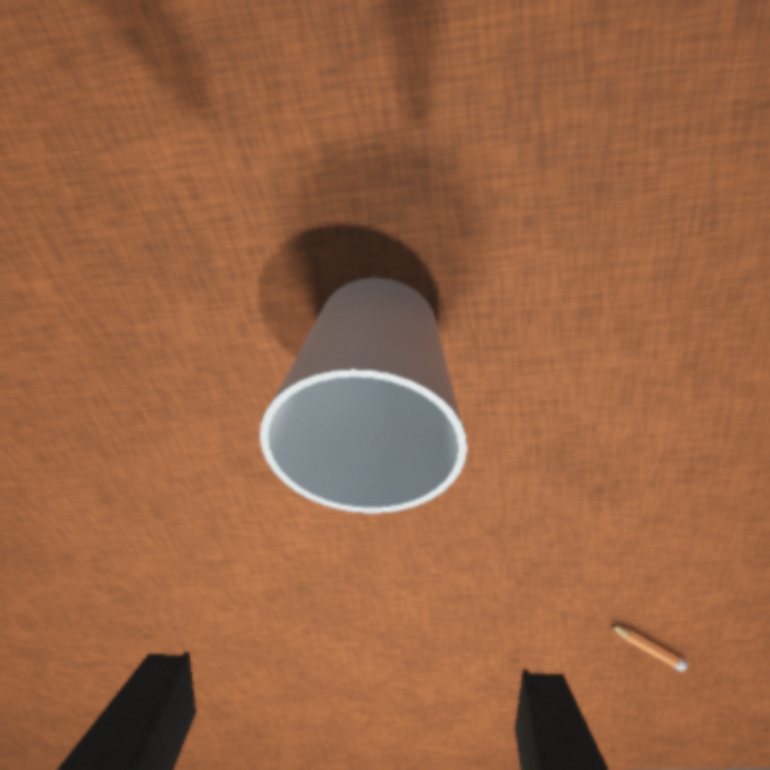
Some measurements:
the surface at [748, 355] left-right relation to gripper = right
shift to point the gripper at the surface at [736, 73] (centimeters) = 13.9 to the right and 13.4 up
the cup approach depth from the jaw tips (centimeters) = 21.0
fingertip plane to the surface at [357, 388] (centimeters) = 22.6
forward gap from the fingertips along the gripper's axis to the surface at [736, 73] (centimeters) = 18.7
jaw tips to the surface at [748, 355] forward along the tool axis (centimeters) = 23.6
